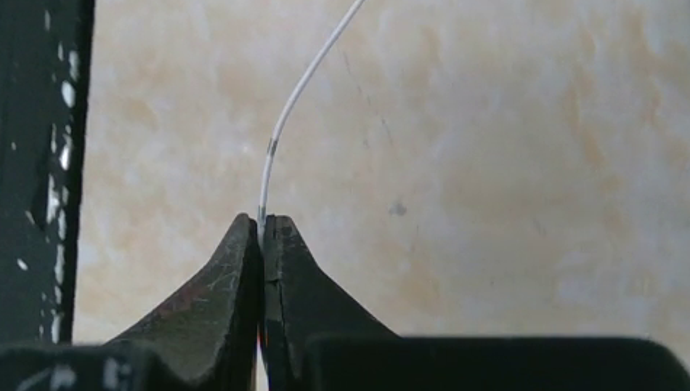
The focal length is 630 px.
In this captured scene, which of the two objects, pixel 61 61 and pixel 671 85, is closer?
pixel 671 85

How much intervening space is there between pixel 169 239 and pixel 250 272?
8.85 inches

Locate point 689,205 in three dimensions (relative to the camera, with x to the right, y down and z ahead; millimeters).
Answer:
(151, 4, 292)

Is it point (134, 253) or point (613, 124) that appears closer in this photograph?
point (613, 124)

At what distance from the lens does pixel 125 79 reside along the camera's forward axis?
0.32m

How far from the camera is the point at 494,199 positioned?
0.30 meters

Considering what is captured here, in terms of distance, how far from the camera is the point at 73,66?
0.32 metres

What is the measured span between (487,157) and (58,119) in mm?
223

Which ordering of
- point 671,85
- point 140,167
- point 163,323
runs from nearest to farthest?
point 163,323 → point 671,85 → point 140,167

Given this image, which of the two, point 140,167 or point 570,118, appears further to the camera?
point 140,167

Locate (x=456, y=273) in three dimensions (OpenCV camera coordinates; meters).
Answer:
(0.051, 0.036, 0.304)

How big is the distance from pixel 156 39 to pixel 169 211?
91 millimetres

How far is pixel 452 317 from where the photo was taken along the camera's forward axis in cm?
30.4

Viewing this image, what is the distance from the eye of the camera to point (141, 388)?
0.04 meters

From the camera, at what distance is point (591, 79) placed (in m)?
0.30

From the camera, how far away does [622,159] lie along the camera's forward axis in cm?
29.5

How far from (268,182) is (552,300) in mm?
142

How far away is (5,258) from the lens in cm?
32.7

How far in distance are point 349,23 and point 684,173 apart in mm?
167

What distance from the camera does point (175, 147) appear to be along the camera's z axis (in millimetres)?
319

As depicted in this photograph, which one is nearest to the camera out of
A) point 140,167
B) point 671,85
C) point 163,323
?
point 163,323

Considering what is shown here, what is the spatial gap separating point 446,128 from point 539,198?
0.05 meters

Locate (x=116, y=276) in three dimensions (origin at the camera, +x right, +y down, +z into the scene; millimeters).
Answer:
(-119, 42, 322)
